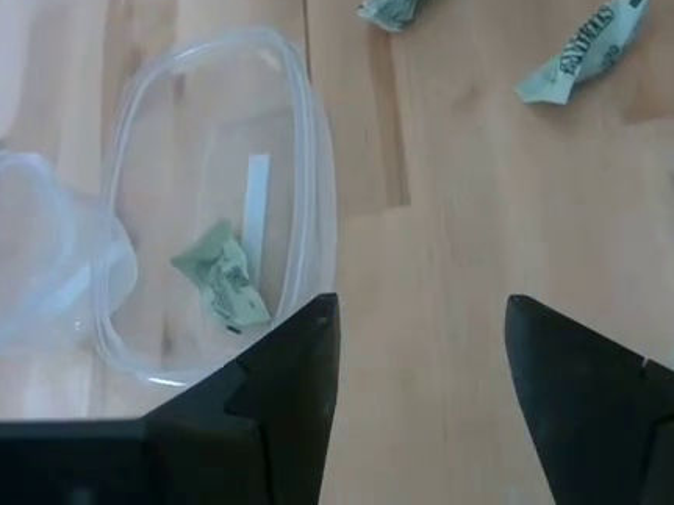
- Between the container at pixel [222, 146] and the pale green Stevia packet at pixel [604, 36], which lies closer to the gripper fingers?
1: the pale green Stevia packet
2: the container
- 1
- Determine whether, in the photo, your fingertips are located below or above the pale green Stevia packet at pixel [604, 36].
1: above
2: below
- 2
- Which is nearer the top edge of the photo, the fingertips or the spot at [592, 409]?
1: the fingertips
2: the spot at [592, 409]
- 1
